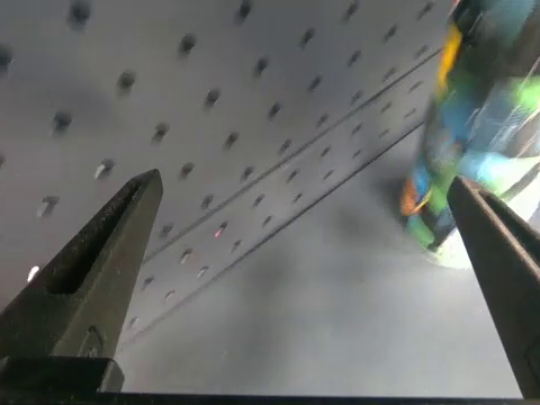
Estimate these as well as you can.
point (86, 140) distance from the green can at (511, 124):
15 centimeters.
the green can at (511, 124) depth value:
13 centimeters.
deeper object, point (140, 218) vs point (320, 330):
Point (320, 330).
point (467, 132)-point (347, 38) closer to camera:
Point (467, 132).
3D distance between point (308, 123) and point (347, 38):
4 centimeters.
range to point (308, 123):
19 centimeters.
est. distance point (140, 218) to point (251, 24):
8 centimeters.
